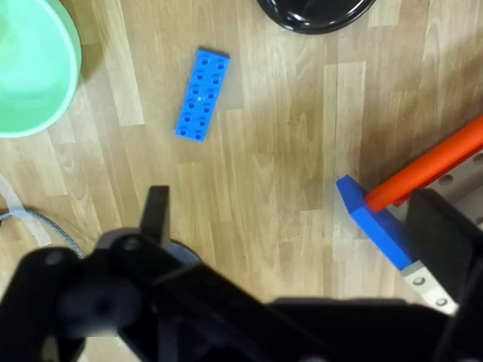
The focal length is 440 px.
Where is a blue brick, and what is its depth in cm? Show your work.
Pixel: (202, 94)
Opposite edges: (190, 140), (215, 51)
Size in the image = sqrt((215 - 190)^2 + (140 - 51)^2) = 92 px
True size: about 9.8 cm
Distance = focal length * true size / size in the image = 440 * 9.8 / 92 = 46.9 cm
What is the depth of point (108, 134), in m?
0.477
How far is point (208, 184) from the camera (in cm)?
50.7
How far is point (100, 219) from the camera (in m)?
0.535
